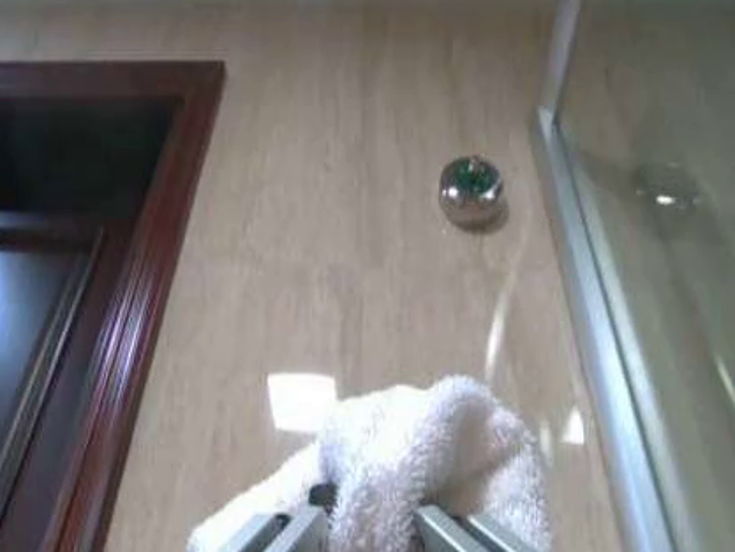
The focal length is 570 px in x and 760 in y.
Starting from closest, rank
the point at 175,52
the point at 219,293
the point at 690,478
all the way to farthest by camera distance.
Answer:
1. the point at 690,478
2. the point at 219,293
3. the point at 175,52

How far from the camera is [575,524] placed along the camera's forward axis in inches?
22.54

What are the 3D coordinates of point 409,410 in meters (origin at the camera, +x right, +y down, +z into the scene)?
(0.013, 0.033, 0.187)

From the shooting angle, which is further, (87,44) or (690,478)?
(87,44)

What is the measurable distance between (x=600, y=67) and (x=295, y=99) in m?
0.472

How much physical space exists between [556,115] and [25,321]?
0.831m

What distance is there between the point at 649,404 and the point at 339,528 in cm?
52.9

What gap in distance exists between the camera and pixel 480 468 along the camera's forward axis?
18.7 centimetres

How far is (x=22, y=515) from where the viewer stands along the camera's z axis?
2.160 feet

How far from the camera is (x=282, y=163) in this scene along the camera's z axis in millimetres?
887

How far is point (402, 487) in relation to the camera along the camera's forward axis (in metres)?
0.170

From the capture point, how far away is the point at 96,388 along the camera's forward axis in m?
0.632

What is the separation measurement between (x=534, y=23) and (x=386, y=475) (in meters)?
1.074

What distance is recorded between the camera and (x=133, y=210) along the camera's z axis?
0.976 metres

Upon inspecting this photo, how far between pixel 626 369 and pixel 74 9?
114.2 cm

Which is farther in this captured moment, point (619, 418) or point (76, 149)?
point (76, 149)

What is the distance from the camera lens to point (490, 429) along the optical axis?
0.192 meters

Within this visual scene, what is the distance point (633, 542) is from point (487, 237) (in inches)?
13.89

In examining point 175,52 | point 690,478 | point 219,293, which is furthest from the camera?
point 175,52

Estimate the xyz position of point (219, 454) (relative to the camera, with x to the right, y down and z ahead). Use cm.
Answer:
(-16.1, 14.5, 60.5)

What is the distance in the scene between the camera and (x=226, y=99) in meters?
0.980

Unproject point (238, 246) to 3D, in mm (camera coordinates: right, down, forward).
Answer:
(-179, -31, 784)

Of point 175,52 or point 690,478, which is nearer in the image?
point 690,478
